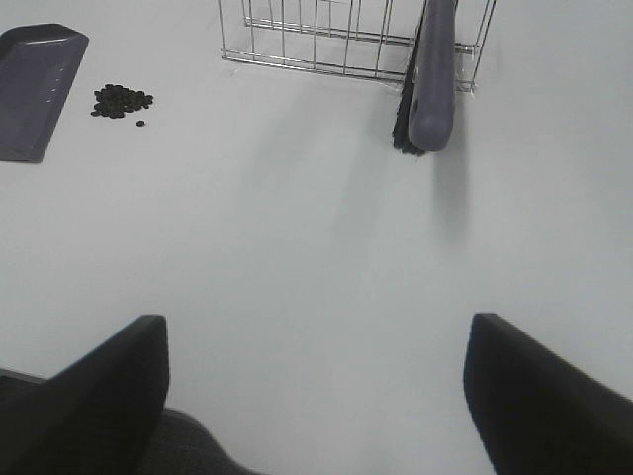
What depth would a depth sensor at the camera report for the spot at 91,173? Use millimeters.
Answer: 462 millimeters.
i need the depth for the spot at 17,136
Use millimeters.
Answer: 488 millimeters.
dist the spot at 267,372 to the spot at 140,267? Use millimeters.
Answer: 137 millimeters.
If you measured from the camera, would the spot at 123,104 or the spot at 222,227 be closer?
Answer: The spot at 222,227.
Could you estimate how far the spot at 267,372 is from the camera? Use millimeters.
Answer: 348 millimeters.
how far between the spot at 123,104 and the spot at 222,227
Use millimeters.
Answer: 202 millimeters.
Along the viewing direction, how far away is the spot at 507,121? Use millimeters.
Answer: 523 millimeters.
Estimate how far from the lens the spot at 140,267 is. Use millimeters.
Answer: 400 millimeters.
